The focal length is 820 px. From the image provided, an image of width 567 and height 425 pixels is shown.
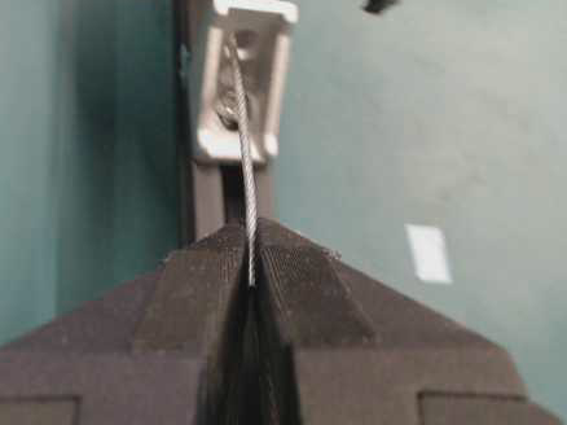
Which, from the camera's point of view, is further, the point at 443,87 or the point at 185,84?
the point at 443,87

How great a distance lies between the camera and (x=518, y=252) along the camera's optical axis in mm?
257

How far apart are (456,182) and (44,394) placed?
21.5 centimetres

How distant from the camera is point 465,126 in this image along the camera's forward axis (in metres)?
0.28

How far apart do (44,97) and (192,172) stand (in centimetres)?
6.4

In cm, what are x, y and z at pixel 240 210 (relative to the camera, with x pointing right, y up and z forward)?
(-1.0, 0.0, 19.4)

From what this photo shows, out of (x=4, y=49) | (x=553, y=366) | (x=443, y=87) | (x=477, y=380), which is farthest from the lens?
(x=443, y=87)

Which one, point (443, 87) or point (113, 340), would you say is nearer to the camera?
point (113, 340)

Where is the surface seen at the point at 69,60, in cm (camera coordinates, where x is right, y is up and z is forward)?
(-6.3, 4.5, 23.8)

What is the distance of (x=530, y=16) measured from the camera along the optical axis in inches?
12.30

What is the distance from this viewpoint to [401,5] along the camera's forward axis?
0.29 meters

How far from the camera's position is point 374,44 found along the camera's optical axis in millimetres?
281

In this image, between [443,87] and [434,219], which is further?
[443,87]

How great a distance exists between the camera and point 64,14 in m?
0.24

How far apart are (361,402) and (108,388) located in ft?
0.06

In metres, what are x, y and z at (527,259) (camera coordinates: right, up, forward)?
(0.074, -0.014, 0.257)

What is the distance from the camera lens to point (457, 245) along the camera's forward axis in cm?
25.1

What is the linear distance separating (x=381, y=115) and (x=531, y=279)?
0.14m

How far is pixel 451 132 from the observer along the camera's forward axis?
0.894 feet

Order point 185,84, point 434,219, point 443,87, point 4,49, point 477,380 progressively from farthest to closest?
point 443,87, point 434,219, point 4,49, point 185,84, point 477,380

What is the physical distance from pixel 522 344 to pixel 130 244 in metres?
0.12

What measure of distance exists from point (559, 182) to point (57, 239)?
16.4 centimetres

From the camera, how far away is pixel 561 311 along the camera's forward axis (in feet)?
0.37
